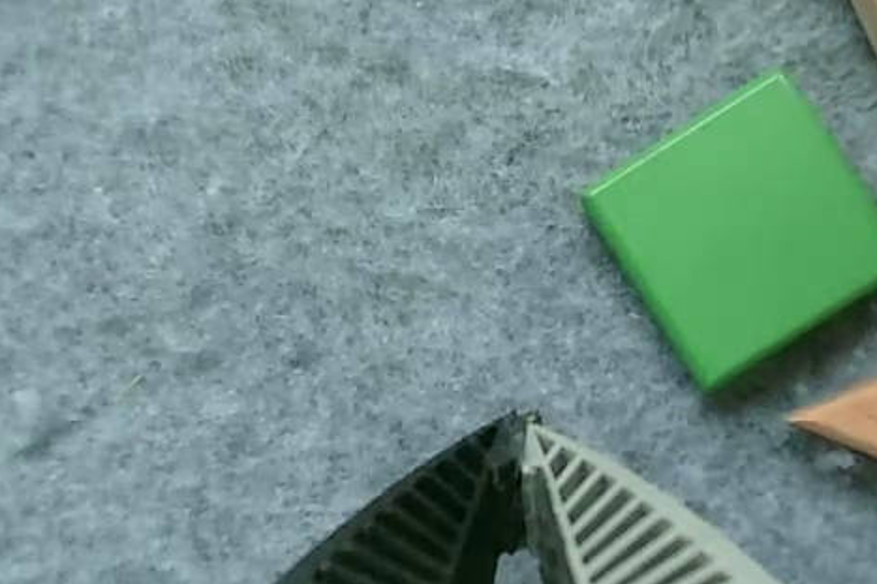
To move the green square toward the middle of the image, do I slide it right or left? left
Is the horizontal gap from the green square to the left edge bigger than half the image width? yes
